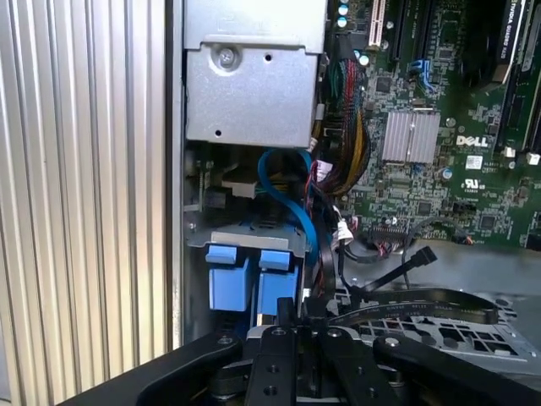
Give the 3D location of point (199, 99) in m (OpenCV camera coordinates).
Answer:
(-0.035, -0.053, 0.163)

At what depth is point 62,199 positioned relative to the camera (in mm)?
370

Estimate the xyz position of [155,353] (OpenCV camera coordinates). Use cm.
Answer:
(-13.9, 17.5, 39.7)

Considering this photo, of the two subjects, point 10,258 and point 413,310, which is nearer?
point 413,310

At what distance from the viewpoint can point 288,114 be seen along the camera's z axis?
160 mm

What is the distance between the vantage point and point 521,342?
0.263 meters

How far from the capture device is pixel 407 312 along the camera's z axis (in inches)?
6.80

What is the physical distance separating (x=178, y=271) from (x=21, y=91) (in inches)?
12.24

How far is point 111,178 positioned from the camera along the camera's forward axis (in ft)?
1.168

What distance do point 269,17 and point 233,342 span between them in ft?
0.451

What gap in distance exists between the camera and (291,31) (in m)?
0.151

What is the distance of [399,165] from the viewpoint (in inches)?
11.64

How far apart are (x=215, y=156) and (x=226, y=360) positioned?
0.421 feet

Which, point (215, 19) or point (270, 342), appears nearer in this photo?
point (270, 342)

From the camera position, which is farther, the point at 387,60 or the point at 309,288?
the point at 387,60

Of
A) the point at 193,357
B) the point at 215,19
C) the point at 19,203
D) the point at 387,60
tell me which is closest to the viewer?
the point at 193,357

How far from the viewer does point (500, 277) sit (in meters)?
0.325

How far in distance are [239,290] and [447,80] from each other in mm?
243

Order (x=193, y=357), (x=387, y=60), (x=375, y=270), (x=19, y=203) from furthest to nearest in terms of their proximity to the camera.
(x=19, y=203) → (x=375, y=270) → (x=387, y=60) → (x=193, y=357)

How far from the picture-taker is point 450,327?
279 millimetres

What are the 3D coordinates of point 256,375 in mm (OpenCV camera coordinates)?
(-4, 43, 85)

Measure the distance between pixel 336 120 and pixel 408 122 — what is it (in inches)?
2.41

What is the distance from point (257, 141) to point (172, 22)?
0.220 feet
